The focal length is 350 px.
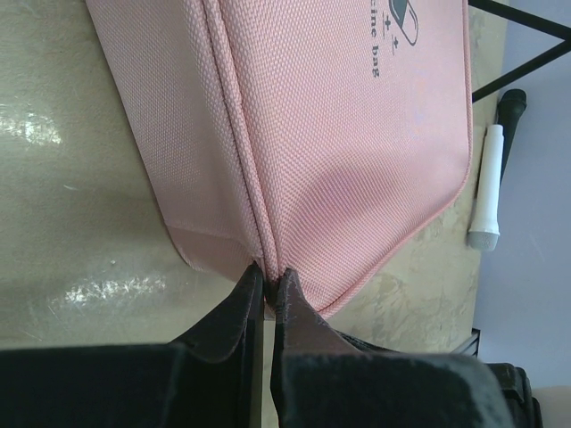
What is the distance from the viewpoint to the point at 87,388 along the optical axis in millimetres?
30

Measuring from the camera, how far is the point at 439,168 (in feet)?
0.697

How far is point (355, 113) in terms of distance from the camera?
145 millimetres

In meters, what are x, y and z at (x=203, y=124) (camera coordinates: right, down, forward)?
(-0.031, -0.032, 0.121)

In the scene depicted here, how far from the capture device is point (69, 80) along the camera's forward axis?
153 millimetres

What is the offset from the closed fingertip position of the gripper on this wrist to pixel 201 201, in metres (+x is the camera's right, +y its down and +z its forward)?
(-0.031, -0.031, 0.002)

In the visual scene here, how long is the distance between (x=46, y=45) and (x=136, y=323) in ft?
0.453

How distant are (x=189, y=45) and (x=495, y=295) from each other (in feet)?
2.611

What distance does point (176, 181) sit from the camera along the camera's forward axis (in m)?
0.158

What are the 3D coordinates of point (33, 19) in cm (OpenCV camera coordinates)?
(-10.6, -8.2, 14.2)

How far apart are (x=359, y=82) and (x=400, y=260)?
0.320m

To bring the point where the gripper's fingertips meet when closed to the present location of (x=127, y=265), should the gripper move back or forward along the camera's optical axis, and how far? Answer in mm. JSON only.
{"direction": "forward", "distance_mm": 32}

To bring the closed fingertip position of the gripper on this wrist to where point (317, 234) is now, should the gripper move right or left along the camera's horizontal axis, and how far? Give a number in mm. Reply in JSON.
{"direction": "right", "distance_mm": 18}

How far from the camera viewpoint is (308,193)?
0.428 ft

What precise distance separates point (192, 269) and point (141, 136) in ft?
0.279

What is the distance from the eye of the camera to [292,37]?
0.115 metres

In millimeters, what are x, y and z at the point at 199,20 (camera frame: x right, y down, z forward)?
(-27, -57, 100)

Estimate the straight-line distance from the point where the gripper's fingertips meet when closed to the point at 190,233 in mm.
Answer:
52

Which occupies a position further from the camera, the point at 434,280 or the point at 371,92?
the point at 434,280

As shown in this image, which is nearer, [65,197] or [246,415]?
[246,415]

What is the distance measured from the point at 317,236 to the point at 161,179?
0.272 ft

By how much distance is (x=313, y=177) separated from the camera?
0.430 ft

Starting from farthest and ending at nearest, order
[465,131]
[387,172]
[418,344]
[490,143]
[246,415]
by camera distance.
1. [490,143]
2. [418,344]
3. [465,131]
4. [387,172]
5. [246,415]

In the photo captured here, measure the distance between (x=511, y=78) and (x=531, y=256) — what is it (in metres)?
0.423

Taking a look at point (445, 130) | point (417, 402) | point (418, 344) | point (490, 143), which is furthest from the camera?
point (490, 143)

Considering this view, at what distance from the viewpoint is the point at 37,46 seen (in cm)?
14.4

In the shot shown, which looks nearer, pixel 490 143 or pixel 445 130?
pixel 445 130
